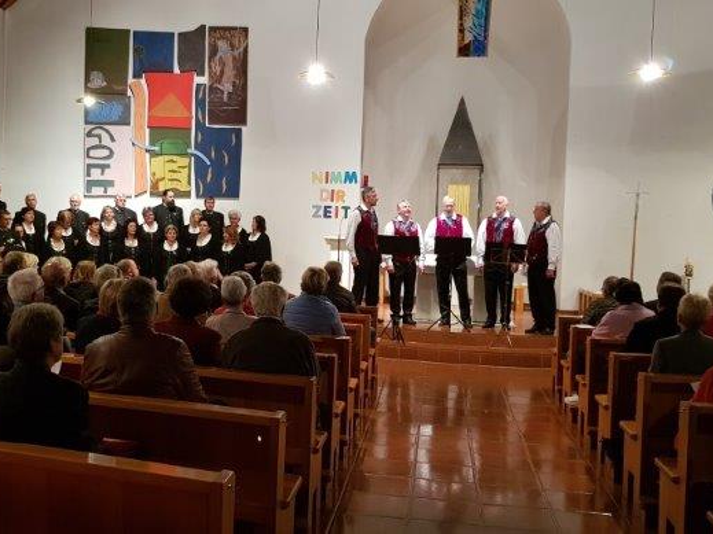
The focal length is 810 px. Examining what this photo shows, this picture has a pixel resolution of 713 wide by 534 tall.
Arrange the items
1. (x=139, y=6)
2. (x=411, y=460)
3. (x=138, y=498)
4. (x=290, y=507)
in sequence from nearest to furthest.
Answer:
1. (x=138, y=498)
2. (x=290, y=507)
3. (x=411, y=460)
4. (x=139, y=6)

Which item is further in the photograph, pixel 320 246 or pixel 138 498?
pixel 320 246

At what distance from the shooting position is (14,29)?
10107 millimetres

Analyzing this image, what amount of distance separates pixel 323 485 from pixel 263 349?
881mm

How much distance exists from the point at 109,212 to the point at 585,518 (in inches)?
278

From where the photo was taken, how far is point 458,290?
346 inches

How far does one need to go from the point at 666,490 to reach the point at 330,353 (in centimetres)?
159

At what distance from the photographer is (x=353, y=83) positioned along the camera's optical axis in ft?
32.1

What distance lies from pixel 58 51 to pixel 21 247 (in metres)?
2.95

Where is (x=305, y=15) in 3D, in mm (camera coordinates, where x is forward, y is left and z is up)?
(9840, 619, 3049)

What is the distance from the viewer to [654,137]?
31.3 ft

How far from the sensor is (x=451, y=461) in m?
4.35

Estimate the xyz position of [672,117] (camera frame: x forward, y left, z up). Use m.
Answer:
(9.50, -3.60, 1.71)

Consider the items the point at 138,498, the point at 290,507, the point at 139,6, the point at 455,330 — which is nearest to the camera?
the point at 138,498

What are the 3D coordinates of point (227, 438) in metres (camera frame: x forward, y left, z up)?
(2.45, 0.39, -0.52)

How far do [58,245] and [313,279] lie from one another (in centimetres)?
541

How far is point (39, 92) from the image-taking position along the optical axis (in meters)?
10.1

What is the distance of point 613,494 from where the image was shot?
396 cm

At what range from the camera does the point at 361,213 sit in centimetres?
871

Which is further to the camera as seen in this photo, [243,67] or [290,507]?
[243,67]

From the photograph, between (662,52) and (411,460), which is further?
(662,52)

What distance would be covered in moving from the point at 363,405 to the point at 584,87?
5.70 m

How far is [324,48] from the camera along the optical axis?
983 cm
